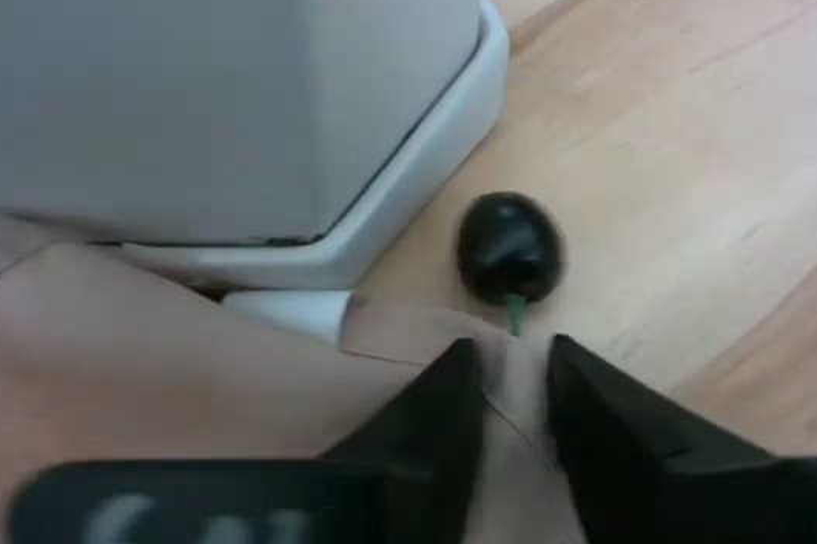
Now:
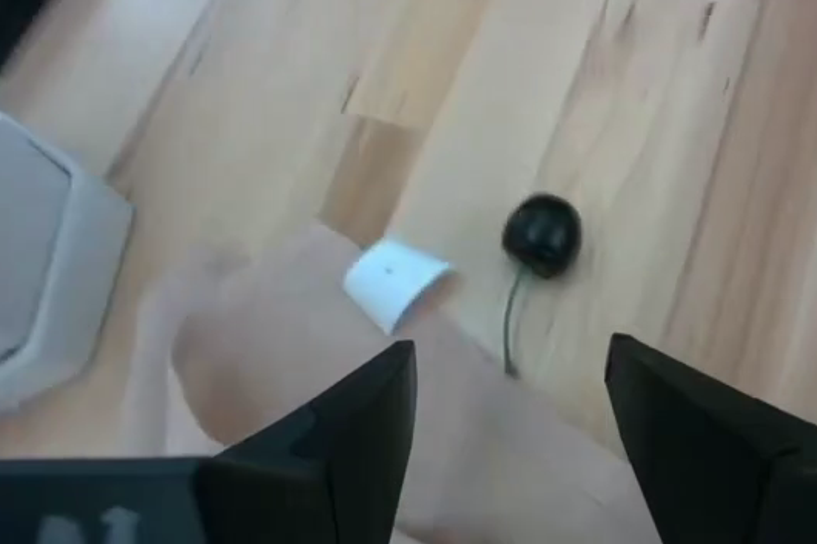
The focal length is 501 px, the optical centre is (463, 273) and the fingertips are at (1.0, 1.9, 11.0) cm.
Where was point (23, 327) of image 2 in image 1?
[333, 219]
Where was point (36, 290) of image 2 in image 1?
[366, 181]
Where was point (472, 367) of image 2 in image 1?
out of view
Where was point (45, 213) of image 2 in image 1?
[432, 79]
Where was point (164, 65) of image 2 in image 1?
out of view
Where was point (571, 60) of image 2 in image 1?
out of view
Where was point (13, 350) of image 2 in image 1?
[301, 244]
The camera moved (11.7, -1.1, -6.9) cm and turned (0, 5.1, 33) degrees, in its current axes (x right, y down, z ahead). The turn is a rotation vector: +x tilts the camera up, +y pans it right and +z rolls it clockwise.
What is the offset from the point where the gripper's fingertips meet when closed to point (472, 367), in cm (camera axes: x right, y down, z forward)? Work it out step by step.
Match in image 1: out of view, so can't triangulate
Depth: about 15.8 cm
Right of the camera = (x - centre x) * depth / focal length = (472 - 463) * 15.8 / 501 = 0.3 cm
Down from the camera = (y - centre y) * depth / focal length = (367 - 273) * 15.8 / 501 = 3.0 cm
From the fingertips = (right, down, depth) - fingertips = (0.3, 3.0, 15.8) - (1.0, 1.9, 11.0) = (-0.7, 1.1, 4.8) cm
Between the fingers? no
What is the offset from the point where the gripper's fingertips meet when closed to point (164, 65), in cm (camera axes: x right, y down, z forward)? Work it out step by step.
Match in image 1: out of view, so can't triangulate
Depth: about 22.5 cm
Right of the camera: about -13.6 cm
Down from the camera: about -9.5 cm
From the fingertips = (right, down, depth) - fingertips = (-13.6, -9.5, 22.5) - (1.0, 1.9, 11.0) = (-14.6, -11.4, 11.5) cm
Between the fingers? no
